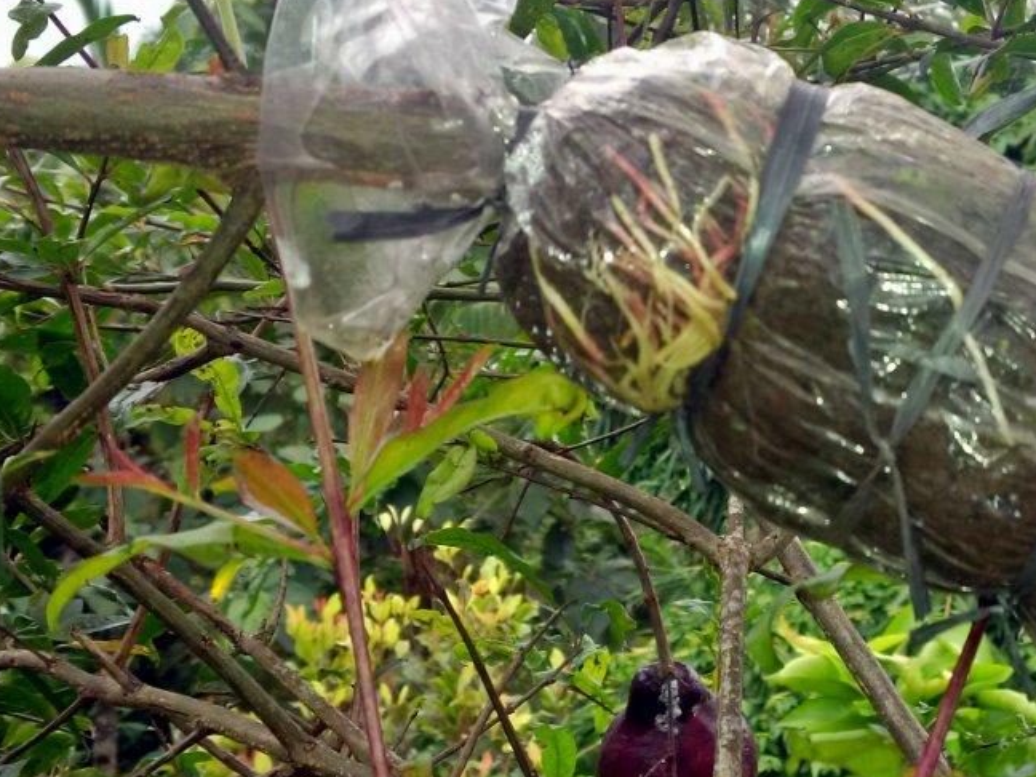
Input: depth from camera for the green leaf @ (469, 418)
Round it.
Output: 47 cm.
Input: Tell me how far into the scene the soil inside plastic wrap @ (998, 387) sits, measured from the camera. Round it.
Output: 47 cm.
